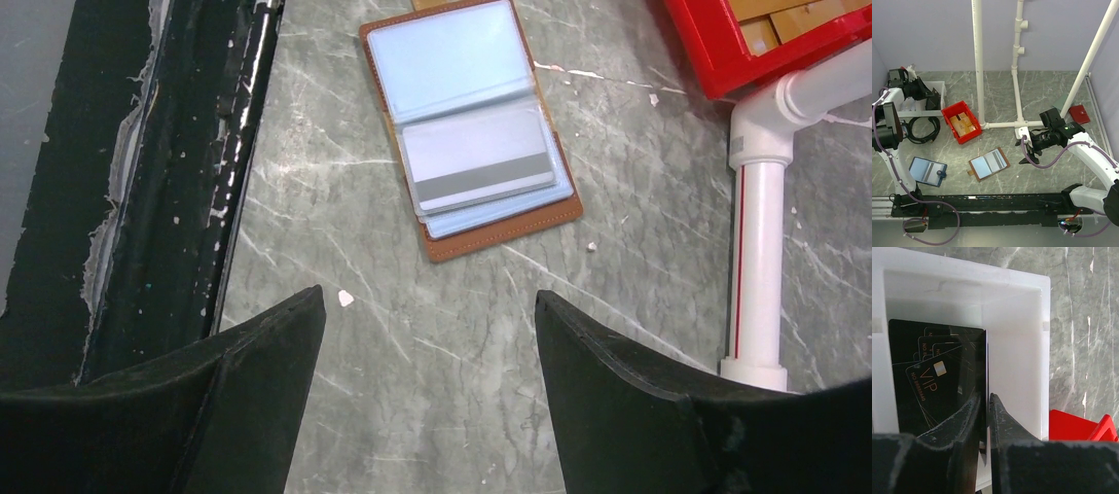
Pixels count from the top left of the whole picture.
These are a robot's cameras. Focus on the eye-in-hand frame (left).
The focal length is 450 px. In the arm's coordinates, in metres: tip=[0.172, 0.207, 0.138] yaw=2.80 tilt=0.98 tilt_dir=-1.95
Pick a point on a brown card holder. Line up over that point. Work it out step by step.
Brown card holder: at (468, 123)
Where the gripper would land: (422, 297)
Offset right in the image ≈ 0.028 m
Offset up in the image ≈ 0.109 m
Image right, in the arm's axes = (cos(yaw), sin(yaw)) = (cos(2.80), sin(2.80)) = (-0.942, 0.335)
Image up, in the arm's axes = (-sin(yaw), cos(yaw)) = (-0.335, -0.942)
Move = offset right × image right + offset up × image up = 0.028 × (-0.942, 0.335) + 0.109 × (-0.335, -0.942) = (-0.063, -0.093) m
Target = tip + move = (0.172, 0.207) + (-0.063, -0.093) = (0.109, 0.114) m
Length of the move = √((-0.063)² + (-0.093)²) = 0.112 m
Lined up before moving (within 0.02 m)? 0.112 ≥ 0.02, so no
